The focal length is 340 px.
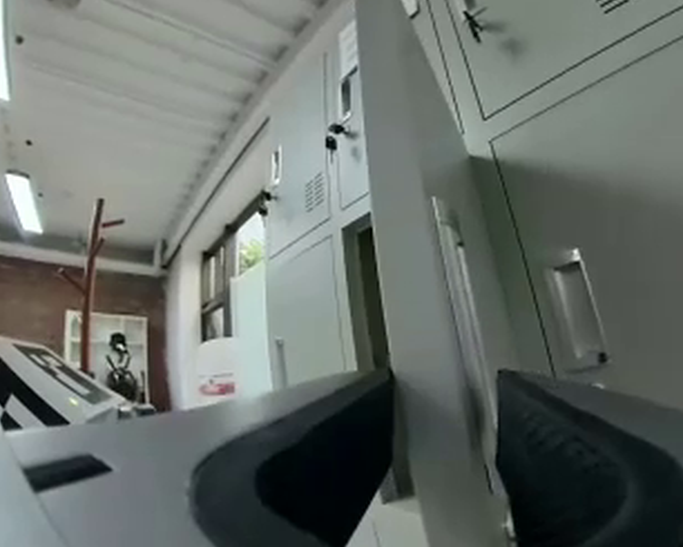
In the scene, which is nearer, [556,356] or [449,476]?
[449,476]

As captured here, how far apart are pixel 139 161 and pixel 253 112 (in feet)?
4.611

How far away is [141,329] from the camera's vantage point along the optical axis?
439.5 centimetres

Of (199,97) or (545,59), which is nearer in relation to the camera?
(545,59)

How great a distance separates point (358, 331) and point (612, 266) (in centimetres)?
36.8

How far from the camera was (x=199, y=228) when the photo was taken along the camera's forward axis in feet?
11.932

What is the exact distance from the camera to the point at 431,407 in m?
0.109

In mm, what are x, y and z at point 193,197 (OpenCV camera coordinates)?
(-1502, -704, 3358)

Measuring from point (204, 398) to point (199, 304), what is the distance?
2587mm

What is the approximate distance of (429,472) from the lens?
109 mm

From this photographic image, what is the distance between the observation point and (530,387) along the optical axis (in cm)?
8.8

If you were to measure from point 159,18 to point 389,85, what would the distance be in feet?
7.118

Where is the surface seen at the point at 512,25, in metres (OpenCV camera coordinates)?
(0.189, -0.294, 0.295)

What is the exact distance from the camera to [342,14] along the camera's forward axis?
1.375m

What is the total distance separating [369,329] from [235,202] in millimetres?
2853

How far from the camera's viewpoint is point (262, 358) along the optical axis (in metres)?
2.712

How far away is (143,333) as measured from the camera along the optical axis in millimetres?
4401

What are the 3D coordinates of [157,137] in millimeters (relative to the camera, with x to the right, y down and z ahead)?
(-1518, -1004, 2541)

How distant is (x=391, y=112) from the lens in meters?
0.122

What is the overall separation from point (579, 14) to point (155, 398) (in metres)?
5.135

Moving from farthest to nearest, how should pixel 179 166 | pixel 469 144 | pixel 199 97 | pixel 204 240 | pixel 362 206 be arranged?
pixel 204 240
pixel 179 166
pixel 199 97
pixel 362 206
pixel 469 144

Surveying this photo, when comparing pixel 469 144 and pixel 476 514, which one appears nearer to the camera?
pixel 476 514

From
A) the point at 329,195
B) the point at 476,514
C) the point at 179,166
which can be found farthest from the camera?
the point at 179,166
